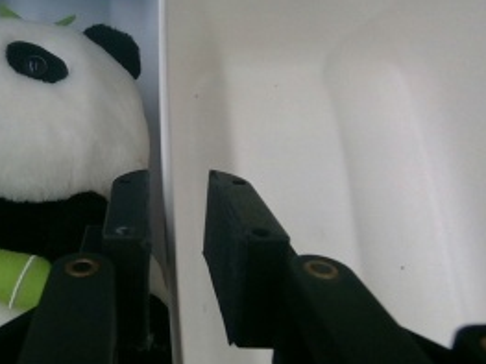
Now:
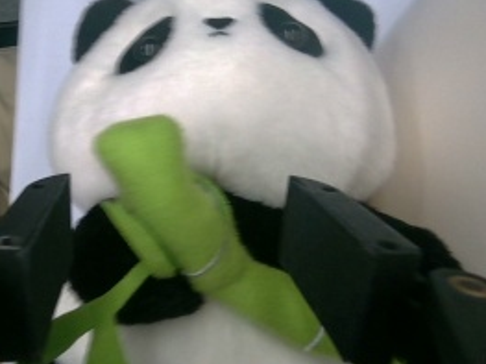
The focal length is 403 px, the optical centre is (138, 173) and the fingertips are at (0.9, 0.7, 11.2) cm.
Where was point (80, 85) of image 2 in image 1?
out of view
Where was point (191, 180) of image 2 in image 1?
out of view
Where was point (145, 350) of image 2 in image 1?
out of view
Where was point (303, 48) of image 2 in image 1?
[43, 76]
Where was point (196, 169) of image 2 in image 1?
out of view
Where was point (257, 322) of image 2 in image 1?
out of view
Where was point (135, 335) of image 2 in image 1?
out of view
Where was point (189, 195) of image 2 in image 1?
out of view
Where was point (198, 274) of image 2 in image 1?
out of view
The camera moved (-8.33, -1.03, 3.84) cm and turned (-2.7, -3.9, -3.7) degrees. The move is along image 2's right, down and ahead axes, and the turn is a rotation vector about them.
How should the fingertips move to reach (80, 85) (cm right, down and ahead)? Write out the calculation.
In image 1: out of view, so can't triangulate
Estimated depth ~ 15.3 cm
Right of the camera = (x - centre x) * depth / focal length = (80 - 138) * 15.3 / 403 = -2.2 cm
Down from the camera = (y - centre y) * depth / focal length = (85 - 173) * 15.3 / 403 = -3.3 cm
From the fingertips = (right, down, depth) - fingertips = (-2.2, -3.3, 15.3) - (0.9, 0.7, 11.2) = (-3.1, -4.0, 4.1) cm
Would closing now pinch that exact spot? no
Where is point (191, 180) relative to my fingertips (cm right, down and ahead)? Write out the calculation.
In image 1: out of view, so can't triangulate
Estimated depth ~ 9.5 cm
Right of the camera = (x - centre x) * depth / focal length = (191 - 138) * 9.5 / 403 = 1.2 cm
Down from the camera = (y - centre y) * depth / focal length = (180 - 173) * 9.5 / 403 = 0.2 cm
From the fingertips = (right, down, depth) - fingertips = (1.2, 0.2, 9.5) - (0.9, 0.7, 11.2) = (0.3, -0.5, -1.7) cm
Would closing now pinch that exact spot? maybe
